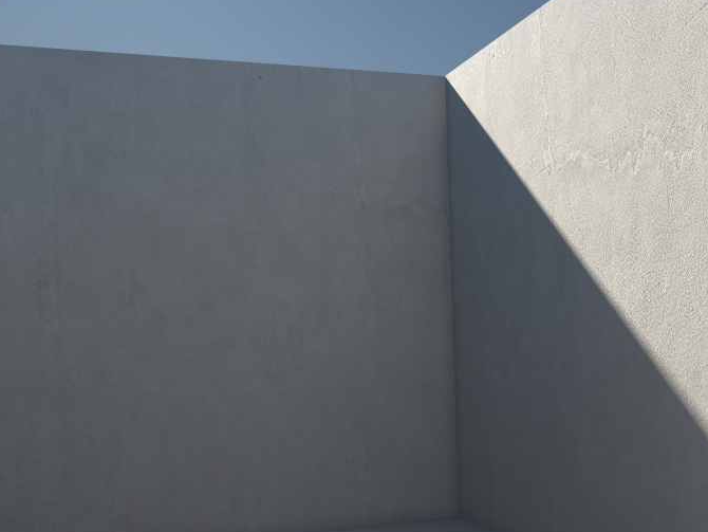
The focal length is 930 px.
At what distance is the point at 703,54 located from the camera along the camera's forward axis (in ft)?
11.5

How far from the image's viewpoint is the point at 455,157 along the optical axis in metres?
5.77

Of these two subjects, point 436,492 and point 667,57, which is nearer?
point 667,57

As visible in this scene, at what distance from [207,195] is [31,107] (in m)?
1.02

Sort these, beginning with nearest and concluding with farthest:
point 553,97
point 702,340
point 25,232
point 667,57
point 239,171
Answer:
point 702,340
point 667,57
point 553,97
point 25,232
point 239,171

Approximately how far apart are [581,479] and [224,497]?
2113 mm

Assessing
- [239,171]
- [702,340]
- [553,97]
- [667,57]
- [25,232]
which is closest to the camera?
[702,340]

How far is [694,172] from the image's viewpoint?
11.6ft

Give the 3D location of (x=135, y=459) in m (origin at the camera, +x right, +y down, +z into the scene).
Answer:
(-1.21, 1.08, 5.21)

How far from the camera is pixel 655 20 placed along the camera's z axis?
3.79 meters

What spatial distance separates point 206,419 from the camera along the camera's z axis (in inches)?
210

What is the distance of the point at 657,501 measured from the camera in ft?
12.2

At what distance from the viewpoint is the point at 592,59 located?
4256 millimetres

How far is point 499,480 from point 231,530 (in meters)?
1.56

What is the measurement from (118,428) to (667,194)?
10.5 feet

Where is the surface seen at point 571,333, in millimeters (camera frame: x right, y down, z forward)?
(1040, 322, 4415)

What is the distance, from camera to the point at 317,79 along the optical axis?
5700 mm

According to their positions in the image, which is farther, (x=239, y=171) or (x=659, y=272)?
(x=239, y=171)

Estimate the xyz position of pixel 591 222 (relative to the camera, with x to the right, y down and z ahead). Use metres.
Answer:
(1.09, -0.20, 4.25)

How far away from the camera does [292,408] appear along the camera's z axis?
5.48 meters

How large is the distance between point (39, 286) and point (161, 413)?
943 mm

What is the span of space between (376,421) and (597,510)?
5.79 ft
